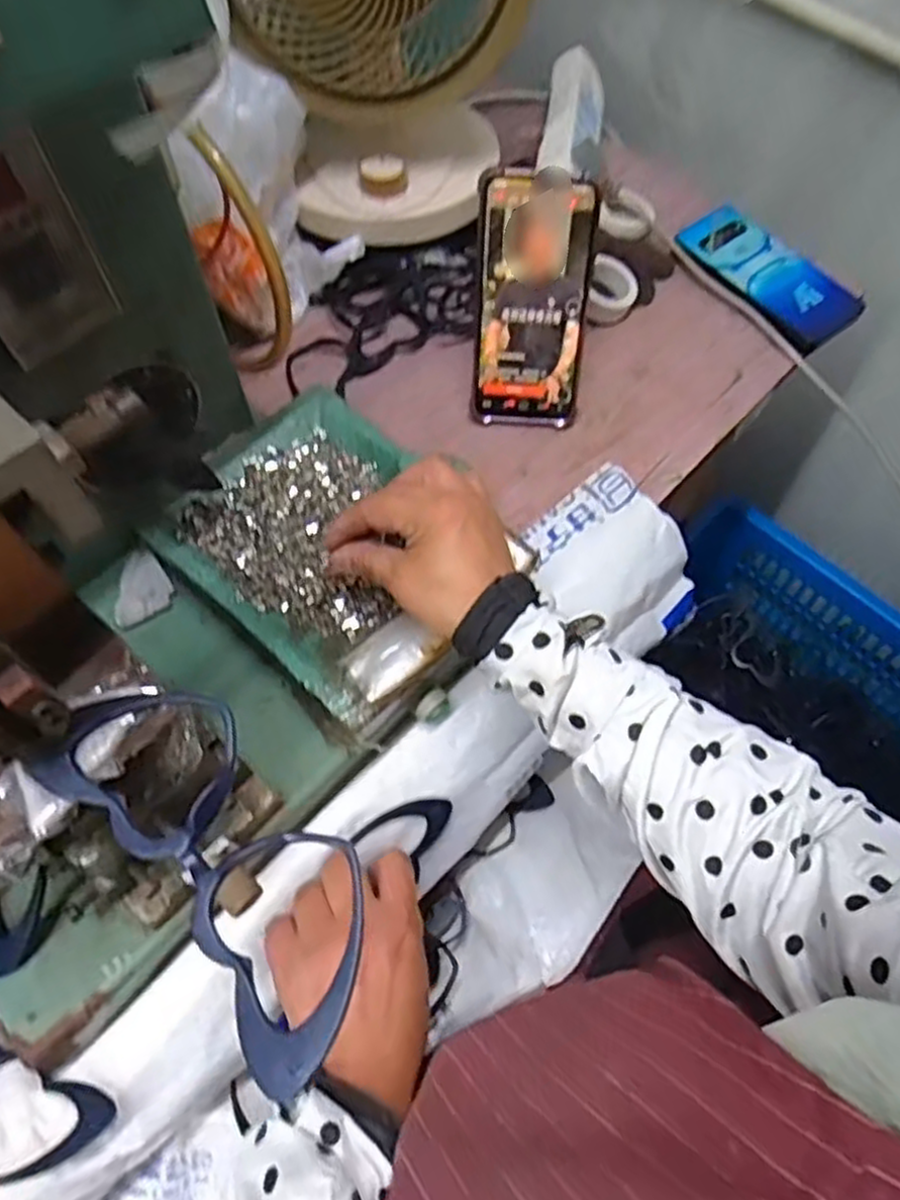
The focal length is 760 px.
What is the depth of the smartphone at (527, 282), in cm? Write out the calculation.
Edge pixels: (542, 168), (532, 424)
Physical size across the view ≈ 17.7 cm
Size in pixels = √((542 - 532)² + (424 - 168)²) = 256 px
Distance from the camera = focal length × physical size / size in pixels = 760 × 17.7 / 256 = 52.5 cm
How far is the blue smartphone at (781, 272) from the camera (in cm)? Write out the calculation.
Edge pixels: (700, 216), (839, 333)
Physical size across the view ≈ 15.4 cm
Size in pixels = √((839 - 700)² + (333 - 216)²) = 182 px
Distance from the camera = focal length × physical size / size in pixels = 760 × 15.4 / 182 = 64.3 cm
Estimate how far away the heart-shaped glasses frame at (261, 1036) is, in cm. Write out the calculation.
Edge pixels: (84, 704), (334, 1043)
Physical size across the view ≈ 14.0 cm
Size in pixels = √((334 - 84)² + (1043 - 704)²) = 421 px
Distance from the camera = focal length × physical size / size in pixels = 760 × 14.0 / 421 = 25.3 cm
